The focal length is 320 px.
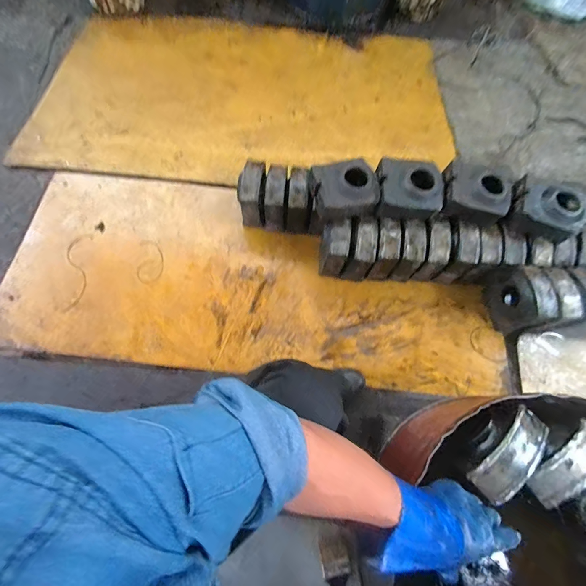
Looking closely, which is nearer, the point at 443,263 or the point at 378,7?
the point at 443,263

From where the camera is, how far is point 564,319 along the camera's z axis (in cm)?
91.2

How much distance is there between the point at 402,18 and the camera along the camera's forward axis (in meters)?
1.699

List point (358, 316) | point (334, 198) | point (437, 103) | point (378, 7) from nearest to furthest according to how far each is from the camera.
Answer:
point (334, 198) → point (358, 316) → point (437, 103) → point (378, 7)

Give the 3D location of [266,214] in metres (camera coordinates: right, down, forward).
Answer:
(-0.087, -0.262, 1.050)

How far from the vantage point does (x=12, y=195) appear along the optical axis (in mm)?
1229

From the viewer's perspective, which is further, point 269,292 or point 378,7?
point 378,7

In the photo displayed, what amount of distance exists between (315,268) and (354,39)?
139.3cm

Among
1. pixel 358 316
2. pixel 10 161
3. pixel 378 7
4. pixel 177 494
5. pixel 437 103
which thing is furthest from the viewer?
pixel 378 7

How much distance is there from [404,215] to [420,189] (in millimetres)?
107

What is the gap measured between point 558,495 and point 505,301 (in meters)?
0.637

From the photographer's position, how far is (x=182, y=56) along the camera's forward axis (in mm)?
1567

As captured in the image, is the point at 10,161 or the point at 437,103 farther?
the point at 437,103

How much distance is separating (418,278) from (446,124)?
0.796 meters

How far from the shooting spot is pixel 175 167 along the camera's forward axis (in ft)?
4.145

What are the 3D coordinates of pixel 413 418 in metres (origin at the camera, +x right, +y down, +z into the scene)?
(0.262, 0.273, 0.688)

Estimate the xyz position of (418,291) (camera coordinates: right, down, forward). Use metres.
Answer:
(0.432, -0.007, 1.091)

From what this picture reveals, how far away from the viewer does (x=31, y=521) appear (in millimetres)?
124

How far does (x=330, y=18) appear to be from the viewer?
1582mm

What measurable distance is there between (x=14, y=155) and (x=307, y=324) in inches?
51.88

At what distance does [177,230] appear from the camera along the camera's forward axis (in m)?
1.153

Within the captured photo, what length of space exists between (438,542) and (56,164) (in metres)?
1.573

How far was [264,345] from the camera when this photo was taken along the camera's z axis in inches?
39.00
